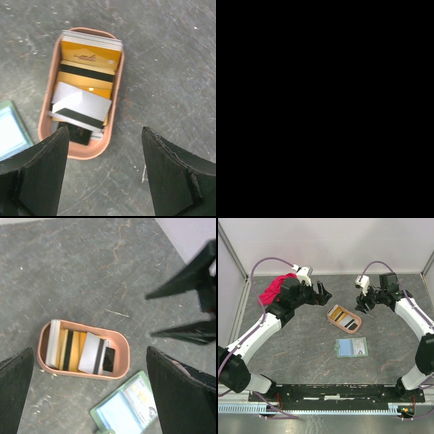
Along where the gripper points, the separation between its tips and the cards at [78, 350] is 137 millimetres.
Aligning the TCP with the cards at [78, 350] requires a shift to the left.
